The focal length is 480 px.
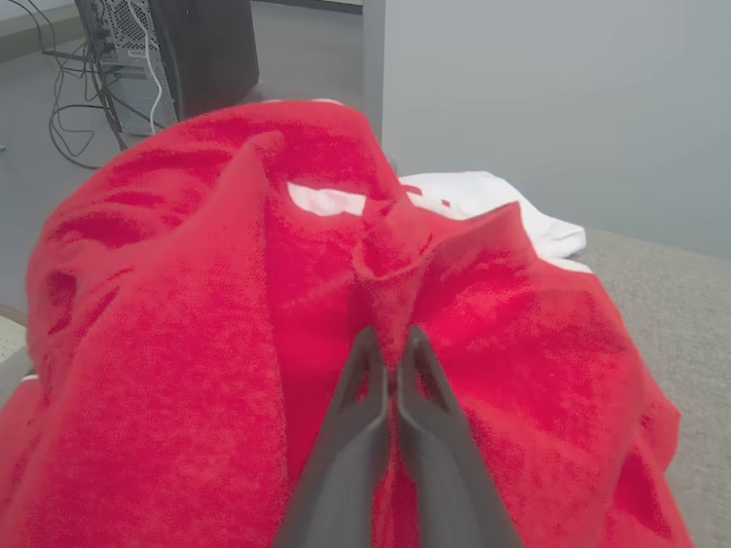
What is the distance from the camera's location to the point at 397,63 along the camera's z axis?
0.552 meters

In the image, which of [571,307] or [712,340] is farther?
[712,340]

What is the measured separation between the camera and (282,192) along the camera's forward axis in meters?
0.147

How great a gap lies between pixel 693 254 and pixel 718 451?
0.145 meters

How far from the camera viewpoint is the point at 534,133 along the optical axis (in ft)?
1.704

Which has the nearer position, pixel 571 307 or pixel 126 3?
pixel 571 307

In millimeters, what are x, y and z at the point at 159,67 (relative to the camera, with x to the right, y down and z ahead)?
(-451, -453, 1109)

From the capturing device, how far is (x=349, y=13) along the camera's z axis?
244.0 centimetres

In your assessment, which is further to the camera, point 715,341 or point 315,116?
point 715,341

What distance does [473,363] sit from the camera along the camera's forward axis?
11.6 cm

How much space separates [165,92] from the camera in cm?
113.8

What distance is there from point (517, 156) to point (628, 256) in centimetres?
31.4

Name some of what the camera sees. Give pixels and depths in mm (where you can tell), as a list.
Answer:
- red garment (166, 343)
- computer tower (166, 21): 1057 mm

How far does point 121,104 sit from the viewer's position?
118.9 cm

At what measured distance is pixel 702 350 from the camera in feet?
0.627

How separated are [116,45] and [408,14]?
854mm

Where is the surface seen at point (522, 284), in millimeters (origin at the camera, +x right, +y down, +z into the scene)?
(41, 3, 125)

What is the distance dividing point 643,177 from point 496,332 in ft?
1.534
